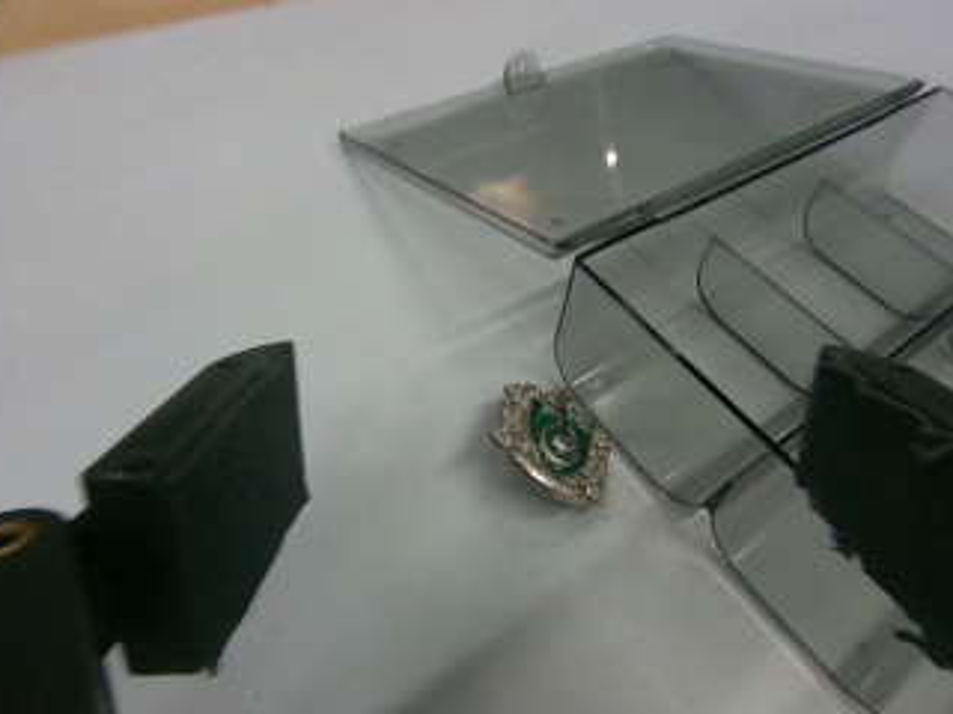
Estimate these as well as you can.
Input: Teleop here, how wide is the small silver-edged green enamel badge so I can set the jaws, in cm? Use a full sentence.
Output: From the image, the width of the small silver-edged green enamel badge is estimated at 3.8 cm.
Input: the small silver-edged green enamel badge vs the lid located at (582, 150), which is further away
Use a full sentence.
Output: Between the small silver-edged green enamel badge and the lid located at (582, 150), the more distant from the lens is the lid.
